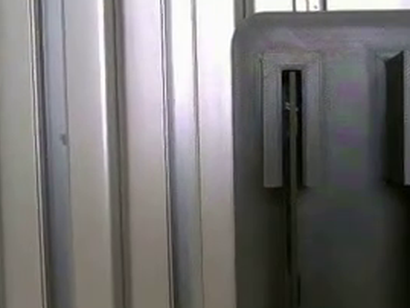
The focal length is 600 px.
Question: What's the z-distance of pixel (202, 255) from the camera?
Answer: approximately 19.2 cm

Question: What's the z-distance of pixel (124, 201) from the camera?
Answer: approximately 19.5 cm

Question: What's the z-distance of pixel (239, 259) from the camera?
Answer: approximately 18.0 cm

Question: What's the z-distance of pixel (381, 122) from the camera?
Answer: approximately 17.3 cm

